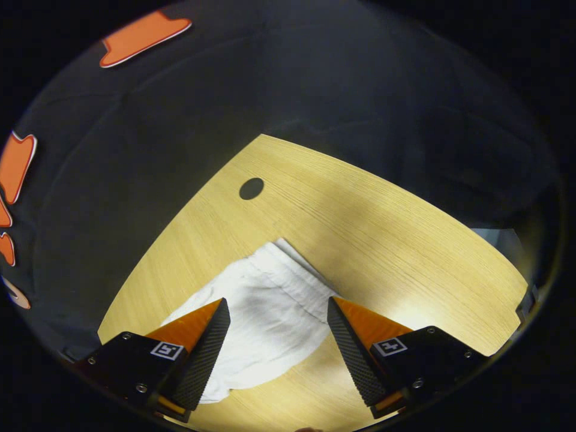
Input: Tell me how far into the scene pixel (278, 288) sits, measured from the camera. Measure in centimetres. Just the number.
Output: 23.4
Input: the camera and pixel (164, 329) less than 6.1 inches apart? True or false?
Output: true
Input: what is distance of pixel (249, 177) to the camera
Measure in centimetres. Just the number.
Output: 40.1
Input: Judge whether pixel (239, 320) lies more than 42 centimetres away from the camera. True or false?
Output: false
